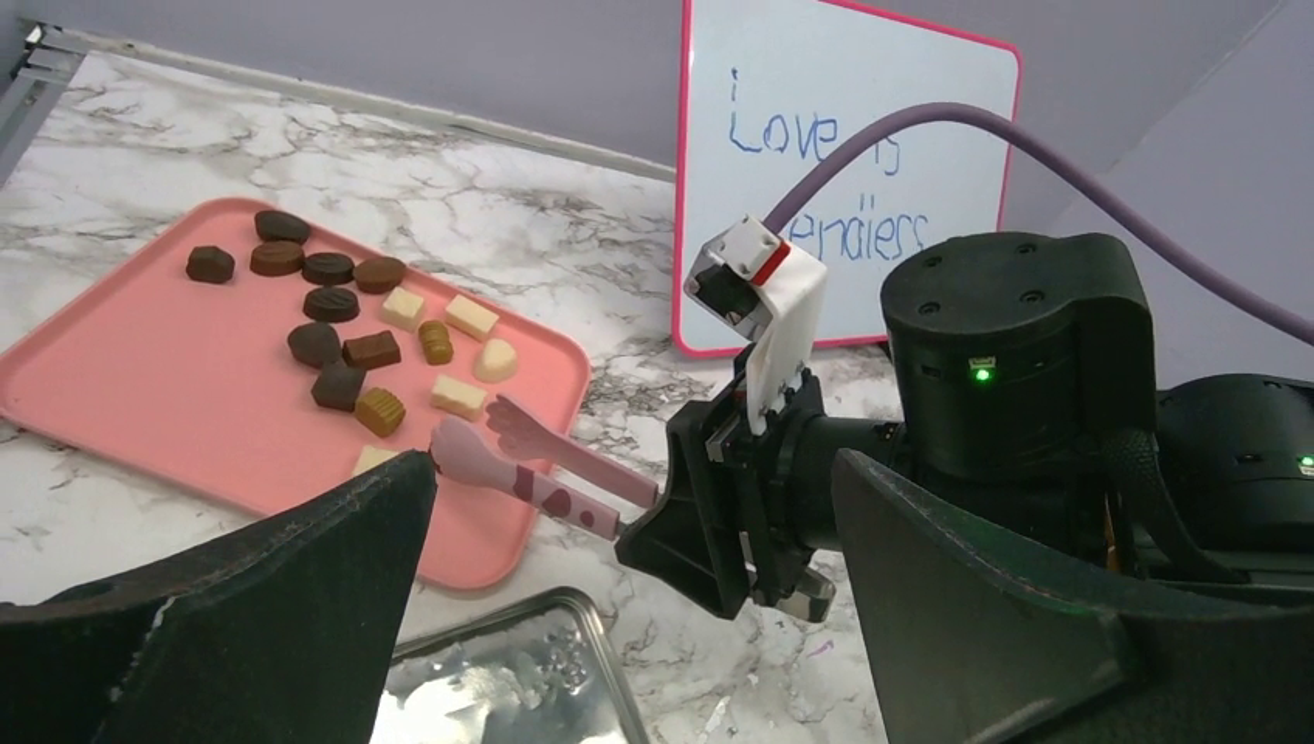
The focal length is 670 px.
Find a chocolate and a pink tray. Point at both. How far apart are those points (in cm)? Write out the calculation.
Chocolate: pixel (330, 306), depth ≈ 46.3 cm
Pink tray: pixel (157, 378), depth ≈ 40.1 cm
Difference in the image plane ≈ 9.0 cm
Depth difference = 46.3 − 40.1 = 6.2 cm
Total distance = √(difference in the image plane² + depth difference²) = √(9.0² + 6.2²) = 10.9 cm
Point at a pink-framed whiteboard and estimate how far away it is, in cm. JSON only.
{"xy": [800, 68], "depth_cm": 55.7}
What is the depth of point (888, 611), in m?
0.114
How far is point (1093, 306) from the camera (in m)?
0.175
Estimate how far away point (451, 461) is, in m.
0.384
